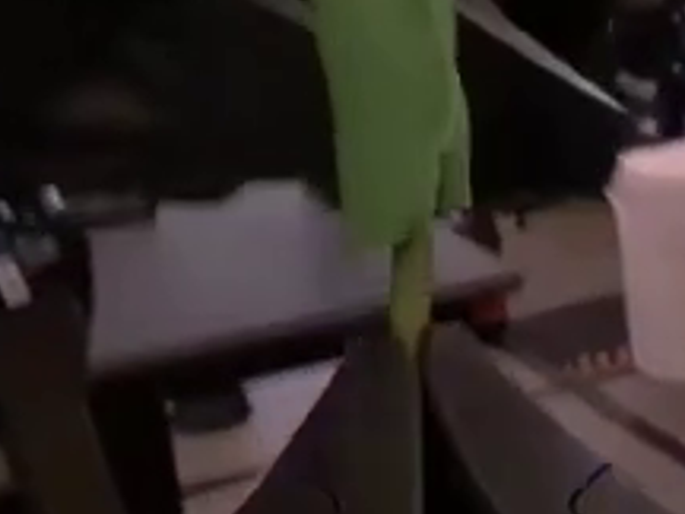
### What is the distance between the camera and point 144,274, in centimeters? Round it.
That's 109 centimeters.

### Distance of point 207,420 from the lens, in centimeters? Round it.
About 304 centimeters.

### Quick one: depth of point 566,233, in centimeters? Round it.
That's 433 centimeters.

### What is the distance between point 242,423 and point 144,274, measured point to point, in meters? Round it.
I get 1.98 meters.

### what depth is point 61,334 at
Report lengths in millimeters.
Point 61,334 sits about 499 millimeters away.

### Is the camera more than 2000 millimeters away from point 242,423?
Yes.

